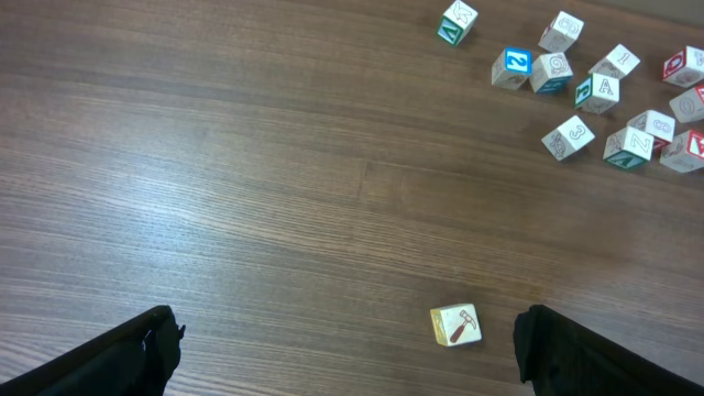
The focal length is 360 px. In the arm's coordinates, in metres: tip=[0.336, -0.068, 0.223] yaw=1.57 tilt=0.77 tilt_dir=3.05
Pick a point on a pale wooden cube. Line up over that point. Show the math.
Pale wooden cube: at (455, 320)
Where the gripper would land: (327, 317)
Offset right in the image ≈ 0.106 m
Offset up in the image ≈ -0.002 m
Image right, in the arm's axes = (cos(yaw), sin(yaw)) = (cos(1.57), sin(1.57)) = (0.001, 1.000)
Image up, in the arm's axes = (-sin(yaw), cos(yaw)) = (-1.000, 0.001)
Move = offset right · image right + offset up · image up = 0.106 · (0.001, 1.000) + (-0.002) · (-1.000, 0.001) = (0.002, 0.106) m
New position = tip + move = (0.336, -0.068) + (0.002, 0.106) = (0.338, 0.038) m
Length of the move = √(0.002² + 0.106²) = 0.106 m
Lined up before the move (within 0.02 m)? 0.106 ≥ 0.02, so no
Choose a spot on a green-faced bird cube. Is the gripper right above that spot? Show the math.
Green-faced bird cube: at (629, 143)
Where the gripper would land: (327, 317)
Offset right in the image ≈ 0.304 m
Offset up in the image ≈ 0.172 m
Image right, in the arm's axes = (cos(yaw), sin(yaw)) = (cos(1.57), sin(1.57)) = (0.001, 1.000)
Image up, in the arm's axes = (-sin(yaw), cos(yaw)) = (-1.000, 0.001)
Move = offset right · image right + offset up · image up = 0.304 · (0.001, 1.000) + 0.172 · (-1.000, 0.001) = (-0.172, 0.304) m
New position = tip + move = (0.336, -0.068) + (-0.172, 0.304) = (0.164, 0.236) m
Length of the move = √((-0.172)² + 0.304²) = 0.349 m
Lined up (within 0.02 m)? 0.349 ≥ 0.02, so no
